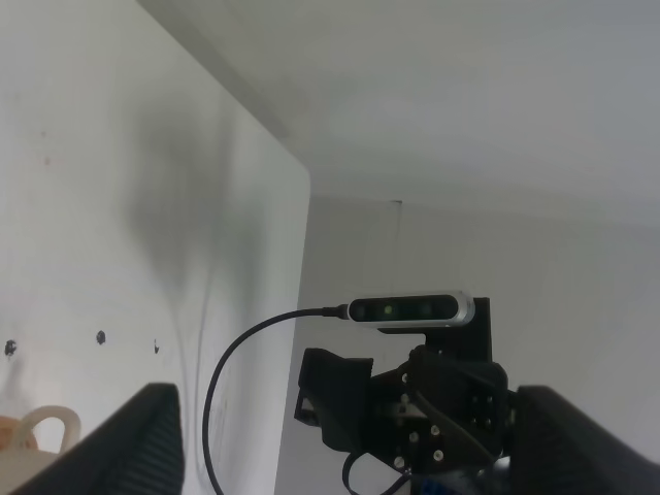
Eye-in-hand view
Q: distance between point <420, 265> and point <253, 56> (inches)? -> That's roughly 19.9 inches.
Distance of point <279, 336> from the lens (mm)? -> Roughly 644 millimeters from the viewpoint.
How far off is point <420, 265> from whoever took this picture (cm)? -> Somewhere near 88.8 centimeters.
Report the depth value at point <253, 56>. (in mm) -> It's about 441 millimeters away.
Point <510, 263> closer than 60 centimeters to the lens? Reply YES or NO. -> NO.
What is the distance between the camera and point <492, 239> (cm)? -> 87.1 centimeters or so.
